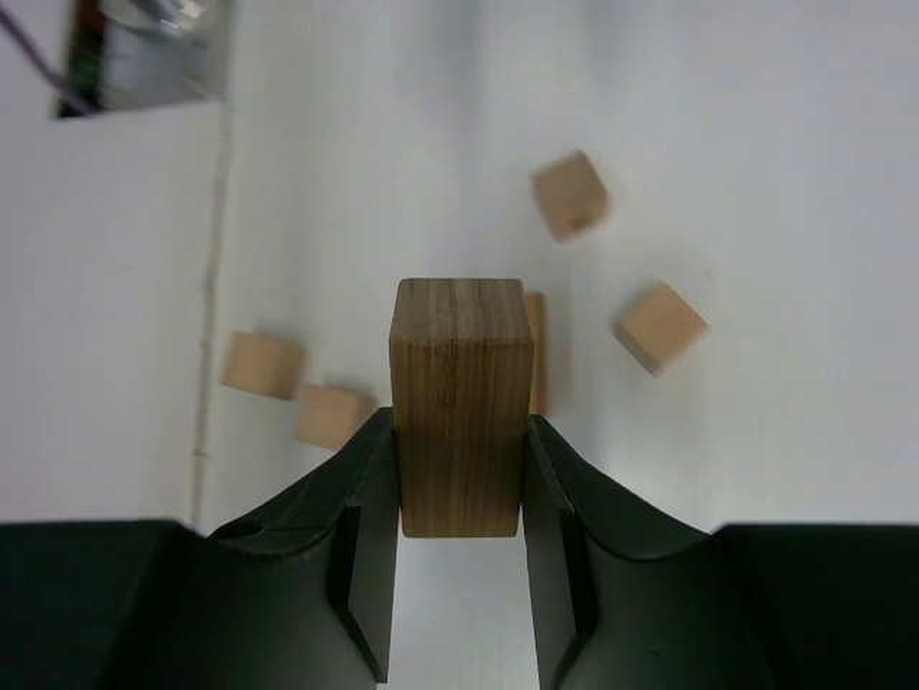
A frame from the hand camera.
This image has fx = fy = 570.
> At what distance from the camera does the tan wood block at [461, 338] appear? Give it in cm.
11.4 cm
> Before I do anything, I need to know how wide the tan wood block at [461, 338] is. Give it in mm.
28 mm
